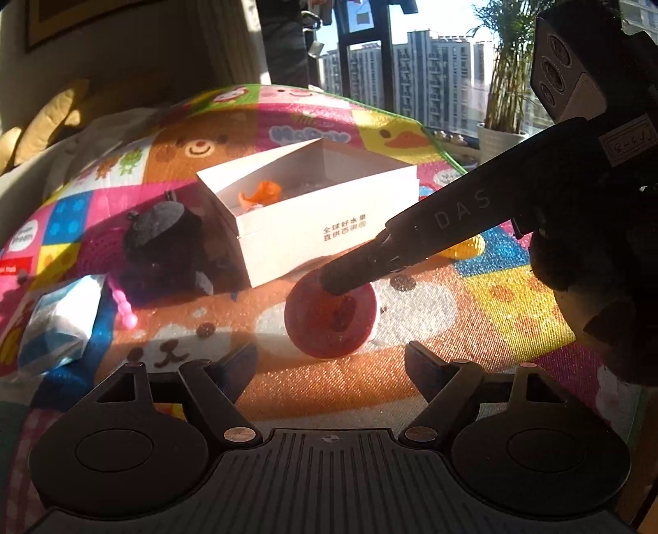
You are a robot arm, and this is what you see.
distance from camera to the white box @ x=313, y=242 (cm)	27.4
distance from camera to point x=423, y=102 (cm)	233.6
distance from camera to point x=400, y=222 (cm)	9.1
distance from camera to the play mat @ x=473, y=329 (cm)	20.4
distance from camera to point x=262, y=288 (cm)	26.3
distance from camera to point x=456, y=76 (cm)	196.8
